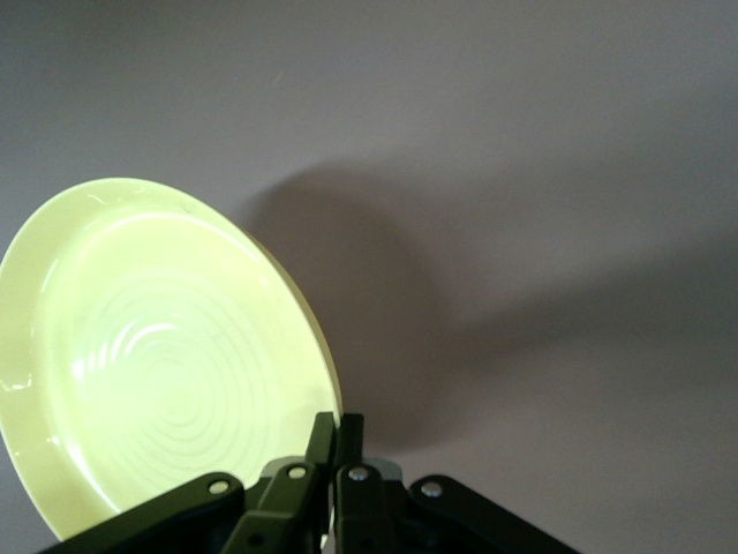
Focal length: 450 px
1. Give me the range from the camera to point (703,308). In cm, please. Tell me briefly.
Along the camera's viewing axis, point (703,308) is 23.0 centimetres out.
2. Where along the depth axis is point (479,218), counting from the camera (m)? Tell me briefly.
The range from the camera to point (479,218) is 0.248 metres.
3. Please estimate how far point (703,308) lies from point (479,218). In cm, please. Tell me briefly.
The actual distance between point (703,308) and point (479,218) is close to 12.5 centimetres.
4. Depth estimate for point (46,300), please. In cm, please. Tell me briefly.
Point (46,300) sits 20.4 centimetres from the camera.
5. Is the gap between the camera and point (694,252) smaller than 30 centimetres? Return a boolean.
True
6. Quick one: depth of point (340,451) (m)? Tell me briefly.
Measured from the camera, point (340,451) is 0.131 metres away.
